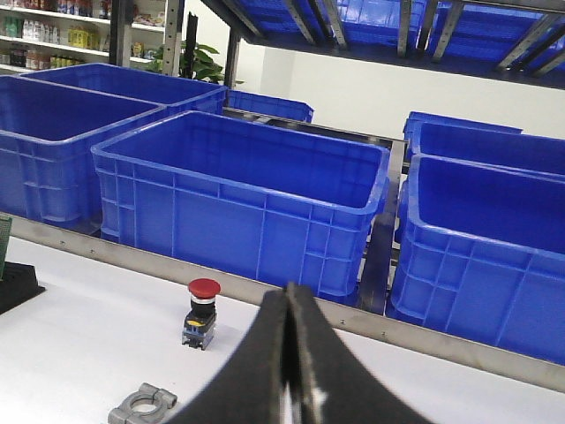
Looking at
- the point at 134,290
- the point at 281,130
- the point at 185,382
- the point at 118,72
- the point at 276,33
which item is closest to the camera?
the point at 185,382

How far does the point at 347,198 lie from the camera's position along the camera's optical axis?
0.858 metres

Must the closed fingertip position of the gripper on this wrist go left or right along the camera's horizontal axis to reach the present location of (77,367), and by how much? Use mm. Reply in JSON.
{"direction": "left", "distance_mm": 217}

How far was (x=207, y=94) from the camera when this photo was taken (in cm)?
107.9

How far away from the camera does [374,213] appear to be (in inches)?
22.38

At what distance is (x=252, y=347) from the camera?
8.4cm

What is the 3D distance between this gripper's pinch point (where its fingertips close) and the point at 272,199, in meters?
0.465

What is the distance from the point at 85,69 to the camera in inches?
48.73

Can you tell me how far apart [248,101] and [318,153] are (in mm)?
1454

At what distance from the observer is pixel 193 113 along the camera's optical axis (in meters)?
0.894

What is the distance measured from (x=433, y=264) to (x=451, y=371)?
0.137m

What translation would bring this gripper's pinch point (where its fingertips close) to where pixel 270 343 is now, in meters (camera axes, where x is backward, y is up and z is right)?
(0.032, 0.004, -0.005)

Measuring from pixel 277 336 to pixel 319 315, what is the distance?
0.50 inches

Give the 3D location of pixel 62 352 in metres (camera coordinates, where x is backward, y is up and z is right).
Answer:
(-0.483, -0.165, -0.240)

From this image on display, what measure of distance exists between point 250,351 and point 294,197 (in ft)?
1.602

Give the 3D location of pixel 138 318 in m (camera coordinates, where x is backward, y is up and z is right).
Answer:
(-0.565, -0.150, -0.183)

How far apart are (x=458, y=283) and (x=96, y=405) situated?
16.91 inches

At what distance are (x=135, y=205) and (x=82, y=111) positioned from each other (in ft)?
1.487

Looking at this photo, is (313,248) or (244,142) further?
(244,142)

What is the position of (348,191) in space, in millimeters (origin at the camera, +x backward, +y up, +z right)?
(-855, 21, 135)

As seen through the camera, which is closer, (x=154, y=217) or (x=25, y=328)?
(x=25, y=328)

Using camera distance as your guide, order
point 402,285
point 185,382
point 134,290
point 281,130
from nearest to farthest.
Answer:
point 185,382, point 402,285, point 134,290, point 281,130

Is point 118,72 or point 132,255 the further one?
point 118,72

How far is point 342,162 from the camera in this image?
843mm

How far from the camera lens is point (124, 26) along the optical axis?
1.420 metres

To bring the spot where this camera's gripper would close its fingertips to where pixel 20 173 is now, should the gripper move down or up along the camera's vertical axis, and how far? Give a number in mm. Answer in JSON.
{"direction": "up", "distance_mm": 77}

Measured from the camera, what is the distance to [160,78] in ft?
4.056
